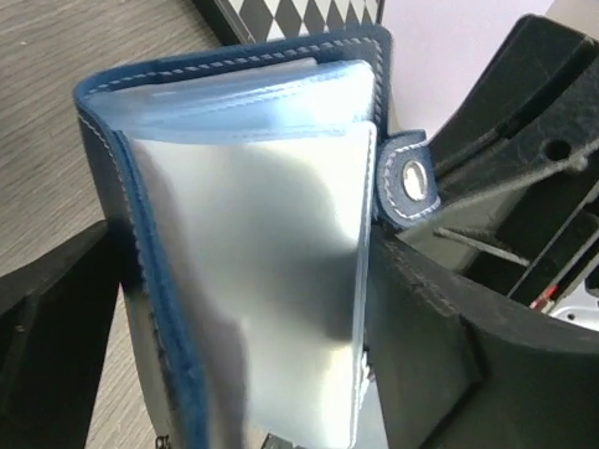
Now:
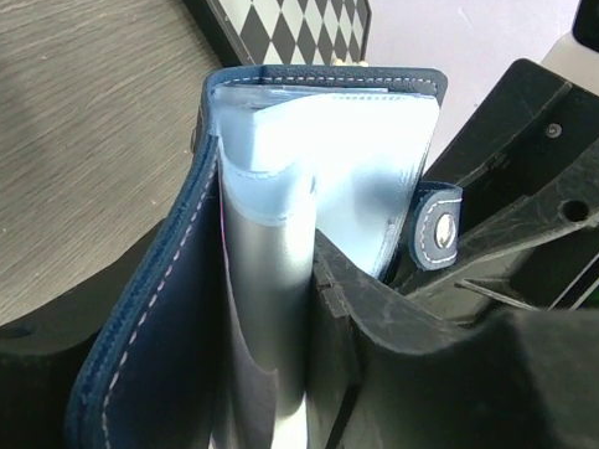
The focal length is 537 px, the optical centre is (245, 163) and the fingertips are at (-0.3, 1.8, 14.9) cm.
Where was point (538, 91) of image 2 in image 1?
[554, 49]
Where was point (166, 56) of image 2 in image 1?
[160, 38]
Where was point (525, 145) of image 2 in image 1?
[537, 106]
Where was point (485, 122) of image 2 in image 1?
[496, 86]
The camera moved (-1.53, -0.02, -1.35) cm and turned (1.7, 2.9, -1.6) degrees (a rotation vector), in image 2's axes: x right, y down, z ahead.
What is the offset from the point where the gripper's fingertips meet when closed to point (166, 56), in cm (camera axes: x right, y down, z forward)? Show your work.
In image 1: (160, 38)
Lens distortion: small
Corrected for the turn = (160, 38) rotated by (-1.7, -2.9, 1.6) degrees = (136, 51)
Shift in x = 136 - 166 = -30 px
Pixels from centre = 136 - 245 = -109 px
Depth = (focal length * move right - pixels from centre * move ahead) / shift = (537 * (-1.53) - (-109) * (-1.35)) / (-30) = (-821.61 - 147.15) / (-30) = -968.76 / (-30) = 32.3 cm
Right of the camera = (x - centre x) * depth / focal length = (166 - 245) * 32.3 / 537 = -4.8 cm
Down from the camera = (y - centre y) * depth / focal length = (56 - 163) * 32.3 / 537 = -6.4 cm
Offset = (right, down, depth) - fingertips = (-4.8, -6.4, 32.3) - (-0.3, 1.8, 14.9) = (-4.5, -8.2, 17.4) cm
Would the fingertips close on that exact spot? no
